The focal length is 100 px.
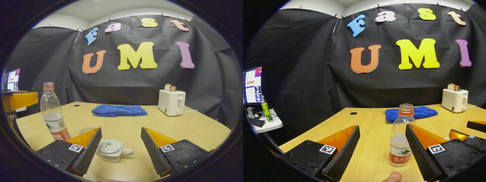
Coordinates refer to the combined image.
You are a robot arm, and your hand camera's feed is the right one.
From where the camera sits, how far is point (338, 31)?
0.822m

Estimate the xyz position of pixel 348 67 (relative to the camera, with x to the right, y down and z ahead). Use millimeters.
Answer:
(-149, -241, 806)

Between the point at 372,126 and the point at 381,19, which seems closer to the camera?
the point at 372,126

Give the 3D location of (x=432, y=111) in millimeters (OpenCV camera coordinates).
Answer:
(394, 153, 436)

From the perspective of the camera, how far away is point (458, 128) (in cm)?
22.1

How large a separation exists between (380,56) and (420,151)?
0.757 metres

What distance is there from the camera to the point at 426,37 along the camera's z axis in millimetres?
525

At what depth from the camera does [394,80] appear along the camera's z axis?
26.40 inches

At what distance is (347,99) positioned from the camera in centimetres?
86.6

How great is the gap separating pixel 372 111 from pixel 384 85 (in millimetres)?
242

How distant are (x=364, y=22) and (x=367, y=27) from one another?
0.331 ft

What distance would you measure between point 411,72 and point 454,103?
405mm

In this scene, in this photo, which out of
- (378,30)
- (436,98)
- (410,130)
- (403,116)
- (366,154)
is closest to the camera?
(410,130)

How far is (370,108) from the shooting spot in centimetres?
79.2

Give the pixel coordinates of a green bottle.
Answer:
(266, 109)

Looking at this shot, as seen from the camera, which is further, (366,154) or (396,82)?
(396,82)

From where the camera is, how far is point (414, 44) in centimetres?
57.9

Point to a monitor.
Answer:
(252, 85)

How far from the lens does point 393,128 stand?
158mm

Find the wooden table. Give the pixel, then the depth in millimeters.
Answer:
[371, 156], 230 millimeters
